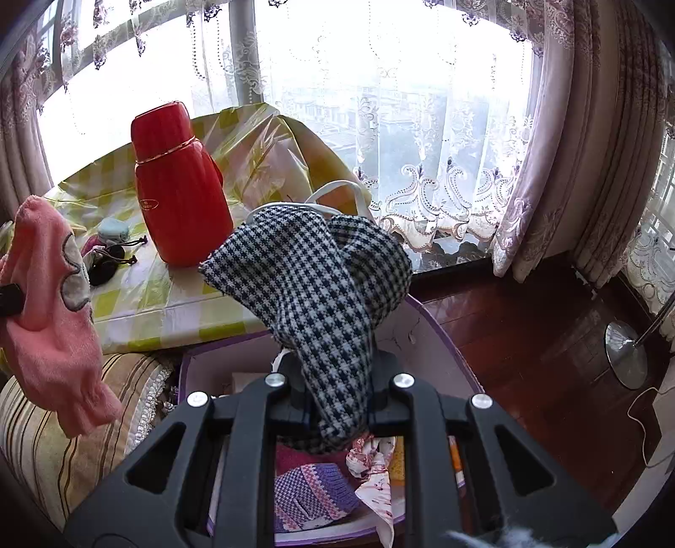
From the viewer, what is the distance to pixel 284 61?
0.58 m

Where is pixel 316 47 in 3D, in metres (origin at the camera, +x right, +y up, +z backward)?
(-0.070, 0.621, -0.549)

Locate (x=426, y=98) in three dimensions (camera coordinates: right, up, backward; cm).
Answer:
(27.3, 53.0, -67.8)

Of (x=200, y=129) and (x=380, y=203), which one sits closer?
(x=200, y=129)

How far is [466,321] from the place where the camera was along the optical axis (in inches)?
40.85

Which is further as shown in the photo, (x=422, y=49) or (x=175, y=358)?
(x=422, y=49)

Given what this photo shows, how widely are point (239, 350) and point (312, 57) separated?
2.493 ft

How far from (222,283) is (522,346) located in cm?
124.6

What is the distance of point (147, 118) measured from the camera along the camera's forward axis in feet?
0.73

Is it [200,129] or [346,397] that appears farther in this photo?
[200,129]

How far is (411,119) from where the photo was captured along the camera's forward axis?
0.73 meters

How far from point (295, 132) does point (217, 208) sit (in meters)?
0.19

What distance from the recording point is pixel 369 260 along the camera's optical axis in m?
0.11

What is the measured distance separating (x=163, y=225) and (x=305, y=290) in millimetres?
307

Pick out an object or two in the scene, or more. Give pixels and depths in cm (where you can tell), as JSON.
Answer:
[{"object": "striped cushion", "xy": [49, 420]}, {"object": "open purple-rimmed box", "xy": [439, 333], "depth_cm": 29.7}, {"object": "black-and-white houndstooth cloth", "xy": [312, 286], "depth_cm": 9.9}]

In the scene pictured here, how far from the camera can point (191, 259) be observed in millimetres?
338

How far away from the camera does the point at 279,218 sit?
11.4 centimetres

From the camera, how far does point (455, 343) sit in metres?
0.97
